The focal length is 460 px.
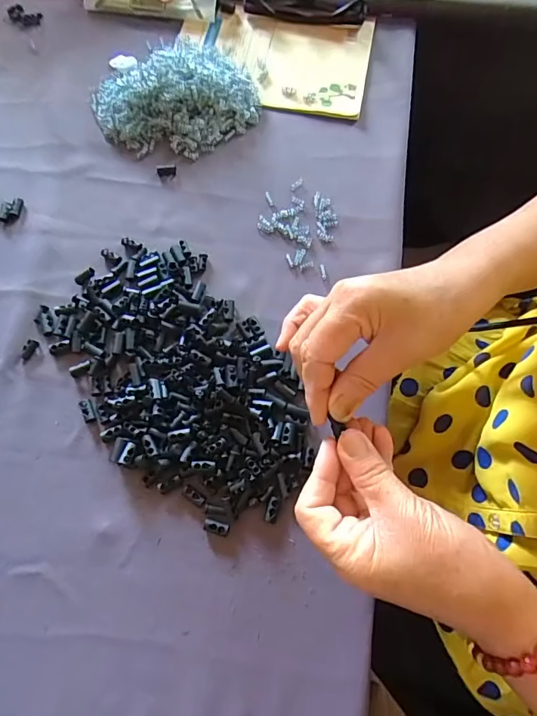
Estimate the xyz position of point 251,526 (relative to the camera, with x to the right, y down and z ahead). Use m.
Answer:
(-0.013, 0.123, 0.340)

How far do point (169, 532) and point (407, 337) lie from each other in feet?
0.722

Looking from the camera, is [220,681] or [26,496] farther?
[26,496]

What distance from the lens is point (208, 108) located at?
17.66 inches

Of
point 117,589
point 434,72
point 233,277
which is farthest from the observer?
point 434,72

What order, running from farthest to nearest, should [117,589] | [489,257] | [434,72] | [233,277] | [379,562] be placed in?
1. [434,72]
2. [233,277]
3. [117,589]
4. [489,257]
5. [379,562]

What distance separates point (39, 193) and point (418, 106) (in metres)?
0.471

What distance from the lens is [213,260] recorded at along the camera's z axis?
0.411 metres

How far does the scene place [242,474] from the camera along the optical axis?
13.45 inches

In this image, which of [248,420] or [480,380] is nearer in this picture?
[248,420]

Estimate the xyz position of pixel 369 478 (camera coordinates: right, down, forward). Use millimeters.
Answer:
(59, 70, 272)

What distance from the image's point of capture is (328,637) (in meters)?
0.320

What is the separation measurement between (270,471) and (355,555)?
0.352ft

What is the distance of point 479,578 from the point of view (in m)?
0.238

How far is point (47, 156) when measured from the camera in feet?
1.489

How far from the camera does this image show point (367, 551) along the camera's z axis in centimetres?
25.2

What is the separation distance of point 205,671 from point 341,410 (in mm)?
205

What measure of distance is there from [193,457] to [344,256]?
0.722ft

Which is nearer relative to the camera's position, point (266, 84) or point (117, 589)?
point (117, 589)

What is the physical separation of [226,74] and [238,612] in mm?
482

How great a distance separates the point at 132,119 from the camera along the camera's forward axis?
0.444 meters

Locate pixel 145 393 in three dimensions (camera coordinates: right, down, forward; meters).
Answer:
(-0.098, 0.028, 0.360)

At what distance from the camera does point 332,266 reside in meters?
0.411
